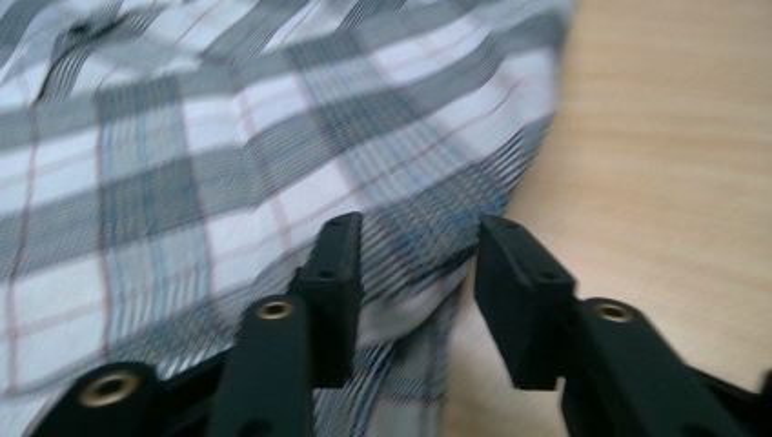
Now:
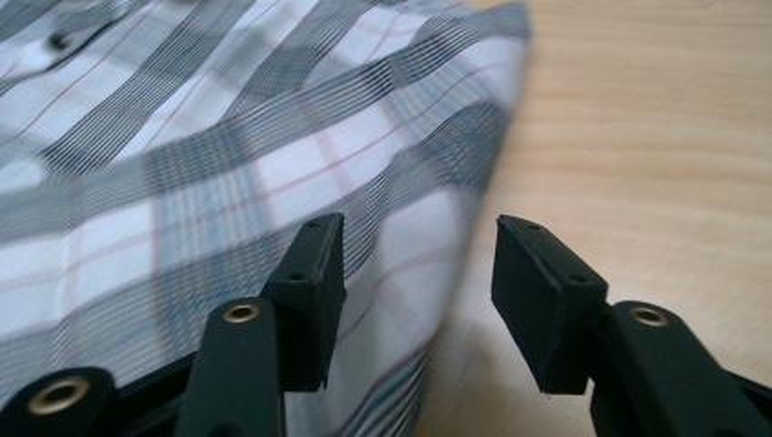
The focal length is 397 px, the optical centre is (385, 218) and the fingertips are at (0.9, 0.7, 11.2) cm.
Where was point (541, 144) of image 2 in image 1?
[587, 114]
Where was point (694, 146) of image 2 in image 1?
[721, 119]
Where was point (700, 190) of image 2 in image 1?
[726, 155]
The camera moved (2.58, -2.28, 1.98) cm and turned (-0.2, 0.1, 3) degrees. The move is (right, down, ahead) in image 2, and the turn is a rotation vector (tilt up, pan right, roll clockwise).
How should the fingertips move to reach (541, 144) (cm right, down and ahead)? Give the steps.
Match in image 1: (587, 114)
Lens distortion: small
Without the rotation = (587, 114) rotated by (0.2, -0.1, -3) degrees = (581, 102)
Shift in y = 102 − 144 = -42 px
Pixels from centre = 102 − 218 = -116 px
Depth = (focal length × move down − pixels from centre × move ahead) / shift = (397 × (-2.28) − (-116) × 1.98) / (-42) = (-905.16 − (-229.68)) / (-42) = -675.48 / (-42) = 16.1 cm
Right of the camera = (x − centre x) × depth / focal length = (541 − 385) × 16.1 / 397 = 6.3 cm
Down from the camera = (y − centre y) × depth / focal length = (144 − 218) × 16.1 / 397 = -3.0 cm
From the fingertips = (right, down, depth) − fingertips = (6.3, -3.0, 16.1) − (0.9, 0.7, 11.2) = (5.4, -3.7, 4.9) cm
Between the fingers? no
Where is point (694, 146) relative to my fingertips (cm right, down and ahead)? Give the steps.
Match in image 1: (721, 119)
Lens distortion: small
Without the rotation = (721, 119) rotated by (0.2, -0.1, -3) degrees = (714, 100)
Shift in y = 100 − 146 = -46 px
Pixels from centre = 100 − 218 = -118 px
Depth = (focal length × move down − pixels from centre × move ahead) / shift = (397 × (-2.28) − (-118) × 1.98) / (-46) = (-905.16 − (-233.64)) / (-46) = -671.52 / (-46) = 14.6 cm
Right of the camera = (x − centre x) × depth / focal length = (694 − 385) × 14.6 / 397 = 11.4 cm
Down from the camera = (y − centre y) × depth / focal length = (146 − 218) × 14.6 / 397 = -2.6 cm
From the fingertips = (right, down, depth) − fingertips = (11.4, -2.6, 14.6) − (0.9, 0.7, 11.2) = (10.5, -3.3, 3.4) cm
Between the fingers? no
